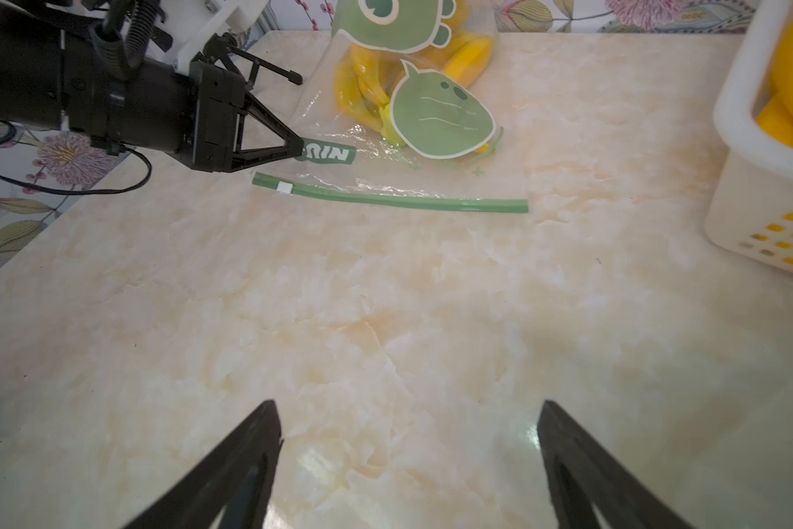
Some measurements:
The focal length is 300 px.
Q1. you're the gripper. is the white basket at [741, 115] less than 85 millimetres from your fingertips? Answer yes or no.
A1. No

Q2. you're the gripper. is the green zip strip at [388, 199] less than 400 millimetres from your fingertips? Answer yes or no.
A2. Yes

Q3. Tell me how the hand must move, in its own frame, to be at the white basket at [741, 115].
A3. 165 millimetres to the right, 79 millimetres up, 101 millimetres forward

